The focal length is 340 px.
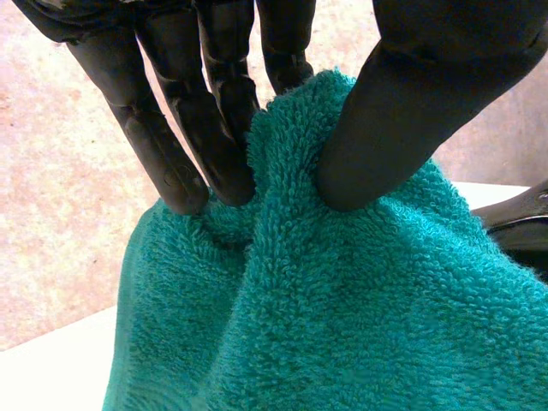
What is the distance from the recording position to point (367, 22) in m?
0.85

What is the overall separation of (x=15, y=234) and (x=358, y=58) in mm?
832

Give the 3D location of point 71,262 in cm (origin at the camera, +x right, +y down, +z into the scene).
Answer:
(-38.3, 10.2, 62.9)

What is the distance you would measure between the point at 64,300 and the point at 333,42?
81.0 centimetres

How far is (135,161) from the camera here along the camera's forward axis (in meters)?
0.66

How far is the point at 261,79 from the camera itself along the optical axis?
74.2cm

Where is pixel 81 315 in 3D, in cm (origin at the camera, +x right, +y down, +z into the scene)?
(-37.5, 20.8, 64.7)

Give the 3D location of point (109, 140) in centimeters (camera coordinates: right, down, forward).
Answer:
(-31.3, -12.8, 63.1)

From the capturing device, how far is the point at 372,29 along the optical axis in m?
0.86

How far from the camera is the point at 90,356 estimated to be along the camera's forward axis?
1.678ft

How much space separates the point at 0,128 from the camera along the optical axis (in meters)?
0.56

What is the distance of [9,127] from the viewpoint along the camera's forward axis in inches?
22.26

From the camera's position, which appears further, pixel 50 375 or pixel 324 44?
pixel 324 44

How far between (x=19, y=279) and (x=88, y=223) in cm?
15.0

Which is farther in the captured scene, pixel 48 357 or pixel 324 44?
pixel 324 44

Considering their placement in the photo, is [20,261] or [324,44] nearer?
[20,261]

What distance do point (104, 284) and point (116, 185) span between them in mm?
198

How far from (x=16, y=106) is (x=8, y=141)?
6.1cm

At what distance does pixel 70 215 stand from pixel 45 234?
0.05 metres

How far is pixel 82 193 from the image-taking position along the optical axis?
62.3 centimetres

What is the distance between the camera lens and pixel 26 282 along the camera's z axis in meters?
0.60
